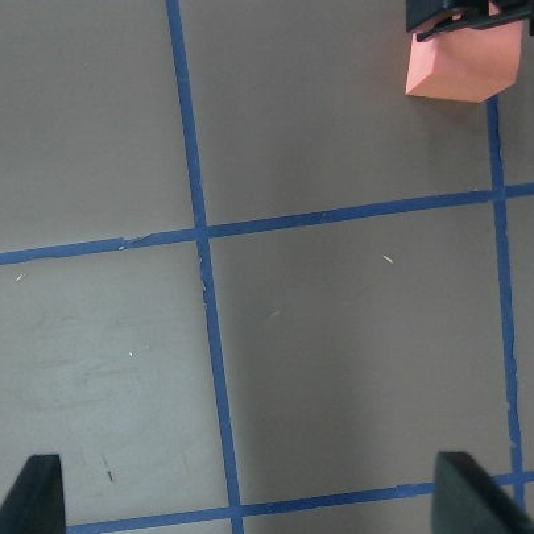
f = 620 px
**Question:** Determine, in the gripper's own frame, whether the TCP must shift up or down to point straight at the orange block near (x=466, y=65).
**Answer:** You'd move up.

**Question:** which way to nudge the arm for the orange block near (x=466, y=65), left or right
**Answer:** Right, that's it.

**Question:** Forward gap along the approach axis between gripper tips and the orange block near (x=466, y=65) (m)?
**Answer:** I'd say 0.303 metres.

